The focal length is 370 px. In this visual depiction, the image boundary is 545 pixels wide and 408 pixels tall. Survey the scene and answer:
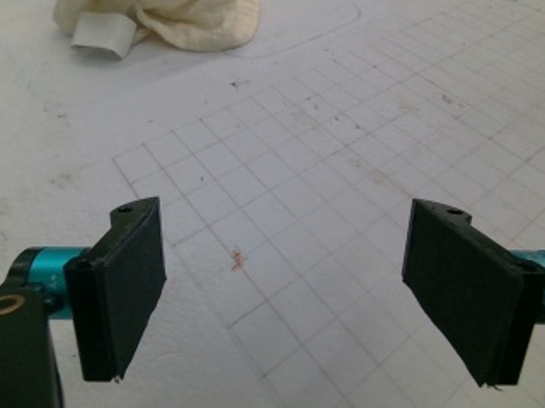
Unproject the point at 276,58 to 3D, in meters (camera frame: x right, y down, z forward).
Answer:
(0.003, -0.111, 0.281)

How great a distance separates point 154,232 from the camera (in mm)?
95

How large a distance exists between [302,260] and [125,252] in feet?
0.366

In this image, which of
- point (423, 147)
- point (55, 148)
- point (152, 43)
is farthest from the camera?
point (152, 43)

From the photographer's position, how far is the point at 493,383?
0.242 ft

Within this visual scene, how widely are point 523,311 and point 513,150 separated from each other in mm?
203

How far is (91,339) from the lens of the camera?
70 mm

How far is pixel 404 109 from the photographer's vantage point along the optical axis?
25.4cm

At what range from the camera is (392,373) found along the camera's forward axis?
150mm

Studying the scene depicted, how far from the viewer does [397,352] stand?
0.509ft

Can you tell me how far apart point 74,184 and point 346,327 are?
157mm

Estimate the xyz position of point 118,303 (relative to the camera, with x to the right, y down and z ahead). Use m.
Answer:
(-0.031, 0.020, 0.073)

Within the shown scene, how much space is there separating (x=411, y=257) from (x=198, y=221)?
0.111 m

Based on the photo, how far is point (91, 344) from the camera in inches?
2.75

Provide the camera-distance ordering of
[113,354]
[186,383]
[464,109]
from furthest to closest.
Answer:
[464,109] > [186,383] > [113,354]

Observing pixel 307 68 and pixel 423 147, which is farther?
pixel 307 68

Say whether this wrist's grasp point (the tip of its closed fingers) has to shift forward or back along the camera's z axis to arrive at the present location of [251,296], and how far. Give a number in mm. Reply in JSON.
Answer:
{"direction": "forward", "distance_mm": 50}

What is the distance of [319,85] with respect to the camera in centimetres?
26.3

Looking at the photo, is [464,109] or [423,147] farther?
[464,109]

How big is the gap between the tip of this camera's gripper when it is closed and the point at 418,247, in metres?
0.039

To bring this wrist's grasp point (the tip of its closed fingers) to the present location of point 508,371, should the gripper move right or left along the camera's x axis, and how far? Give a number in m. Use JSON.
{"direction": "right", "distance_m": 0.043}

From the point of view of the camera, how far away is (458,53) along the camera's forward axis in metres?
0.303

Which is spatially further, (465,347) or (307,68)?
(307,68)

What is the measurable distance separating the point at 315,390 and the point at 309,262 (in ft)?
0.182

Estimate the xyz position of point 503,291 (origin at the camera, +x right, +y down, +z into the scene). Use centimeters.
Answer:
(4.3, 1.6, 7.2)

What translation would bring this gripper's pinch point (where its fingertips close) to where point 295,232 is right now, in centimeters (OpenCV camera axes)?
(0.9, 0.7, 7.3)

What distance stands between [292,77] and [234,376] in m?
0.204
